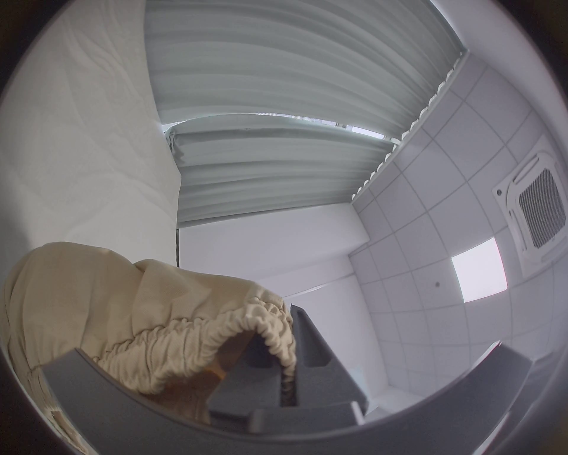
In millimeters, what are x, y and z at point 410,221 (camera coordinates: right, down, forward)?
(1710, -87, 1712)

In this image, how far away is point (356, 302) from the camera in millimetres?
2647

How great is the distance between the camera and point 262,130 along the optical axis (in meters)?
1.115

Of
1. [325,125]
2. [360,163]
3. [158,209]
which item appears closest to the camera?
[158,209]

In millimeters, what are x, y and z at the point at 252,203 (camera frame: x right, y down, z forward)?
(-399, -308, 1945)

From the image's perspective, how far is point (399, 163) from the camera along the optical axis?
1688mm

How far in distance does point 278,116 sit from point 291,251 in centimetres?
164.9

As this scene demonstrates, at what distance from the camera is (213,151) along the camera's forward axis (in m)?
1.139

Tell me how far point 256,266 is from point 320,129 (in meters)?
1.753

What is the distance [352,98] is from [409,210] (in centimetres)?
156.2

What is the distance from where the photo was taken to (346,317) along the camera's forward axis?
8.202 feet

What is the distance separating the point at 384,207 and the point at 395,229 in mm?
377

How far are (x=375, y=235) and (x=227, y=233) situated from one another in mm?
2334

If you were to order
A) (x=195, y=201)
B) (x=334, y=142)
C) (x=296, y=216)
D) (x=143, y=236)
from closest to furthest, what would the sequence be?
(x=143, y=236) → (x=334, y=142) → (x=195, y=201) → (x=296, y=216)

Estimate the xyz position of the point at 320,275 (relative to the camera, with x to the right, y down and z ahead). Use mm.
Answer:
(660, 859, 2675)

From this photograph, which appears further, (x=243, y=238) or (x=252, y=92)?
(x=243, y=238)

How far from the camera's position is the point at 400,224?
185.8 cm

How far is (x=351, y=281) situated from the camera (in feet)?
9.147

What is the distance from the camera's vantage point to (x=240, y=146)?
46.44 inches

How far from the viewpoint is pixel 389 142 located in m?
1.564

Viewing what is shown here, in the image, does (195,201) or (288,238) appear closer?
(195,201)

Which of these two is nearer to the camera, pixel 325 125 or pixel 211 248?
pixel 325 125

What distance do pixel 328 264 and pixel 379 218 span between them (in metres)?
1.226
